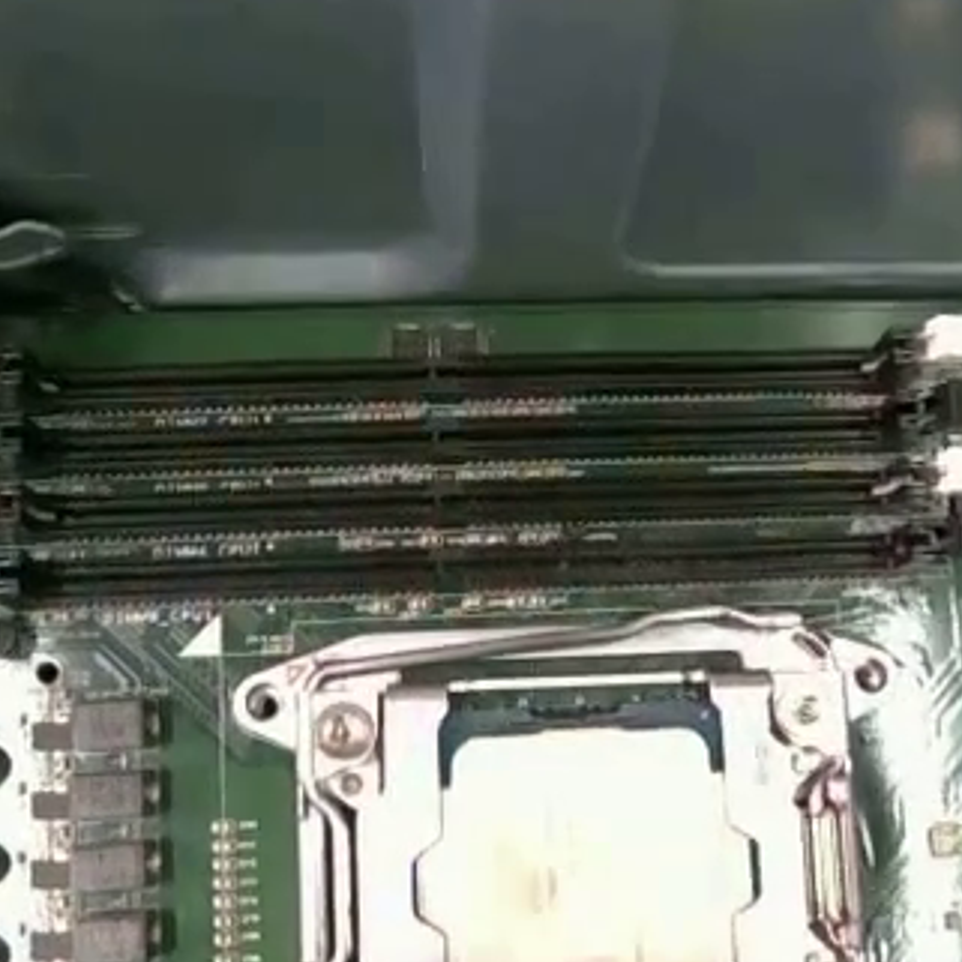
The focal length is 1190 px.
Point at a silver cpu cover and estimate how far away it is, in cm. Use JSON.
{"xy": [573, 816], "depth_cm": 17.4}
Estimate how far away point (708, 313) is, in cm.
19.3
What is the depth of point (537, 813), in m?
0.174
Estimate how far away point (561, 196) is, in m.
0.162
